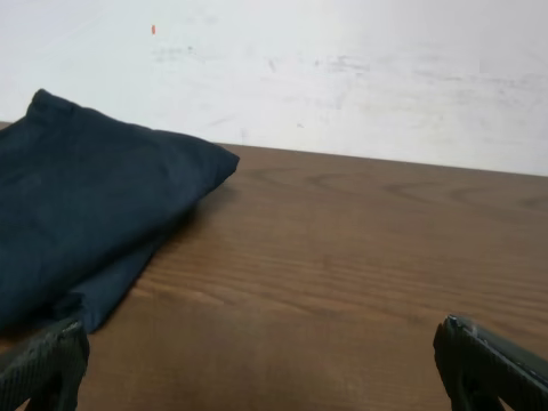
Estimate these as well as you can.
Q: How far should the end effector advance along its axis to be level with the navy cloth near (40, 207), in centimeters? Round it. Number only.
A: 17
Q: Identify whether the navy cloth is left or right of the gripper in the image.
A: left
